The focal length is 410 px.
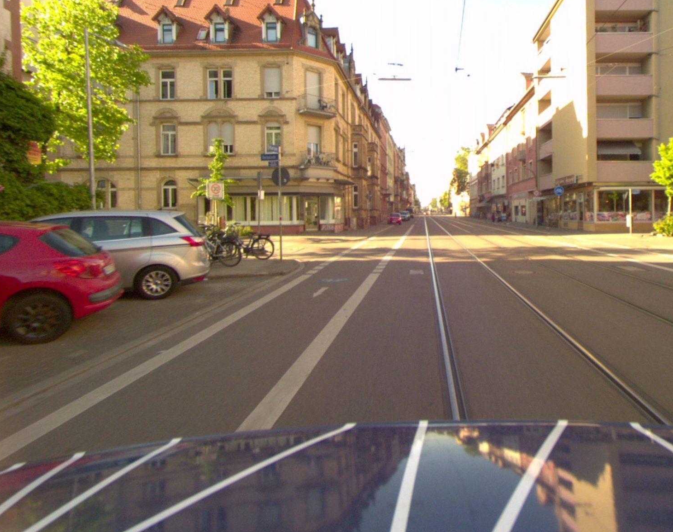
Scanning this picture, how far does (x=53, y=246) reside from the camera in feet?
21.1

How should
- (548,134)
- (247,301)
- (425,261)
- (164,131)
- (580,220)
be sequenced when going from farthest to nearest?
1. (548,134)
2. (164,131)
3. (580,220)
4. (425,261)
5. (247,301)

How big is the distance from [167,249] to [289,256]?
330 inches

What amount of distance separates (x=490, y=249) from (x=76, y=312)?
14.0 meters

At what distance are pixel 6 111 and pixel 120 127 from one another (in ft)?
12.4

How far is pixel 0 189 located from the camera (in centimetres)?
1159

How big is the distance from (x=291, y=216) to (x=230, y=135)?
7516 millimetres

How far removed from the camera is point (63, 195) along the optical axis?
13.4m

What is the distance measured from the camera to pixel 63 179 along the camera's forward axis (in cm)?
3155

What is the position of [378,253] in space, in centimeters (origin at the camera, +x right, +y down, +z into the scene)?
(178, -50, 1622)

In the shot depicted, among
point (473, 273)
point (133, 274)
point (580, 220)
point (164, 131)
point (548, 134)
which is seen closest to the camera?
point (133, 274)

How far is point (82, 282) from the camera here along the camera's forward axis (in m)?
6.20

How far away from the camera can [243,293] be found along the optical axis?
9.48 metres

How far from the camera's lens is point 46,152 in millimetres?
18005

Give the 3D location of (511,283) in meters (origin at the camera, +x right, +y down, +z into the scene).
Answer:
(3.93, 0.42, 8.71)

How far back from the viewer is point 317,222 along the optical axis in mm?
31926

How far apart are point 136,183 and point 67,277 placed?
26.9 m

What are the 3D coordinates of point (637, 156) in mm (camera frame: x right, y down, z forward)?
(20329, -7253, 23741)

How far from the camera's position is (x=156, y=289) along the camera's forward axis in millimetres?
8435

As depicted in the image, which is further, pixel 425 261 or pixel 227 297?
pixel 425 261

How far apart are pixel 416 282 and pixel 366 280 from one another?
4.40 feet

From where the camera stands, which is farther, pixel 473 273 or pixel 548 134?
pixel 548 134

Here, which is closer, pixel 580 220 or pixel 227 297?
pixel 227 297
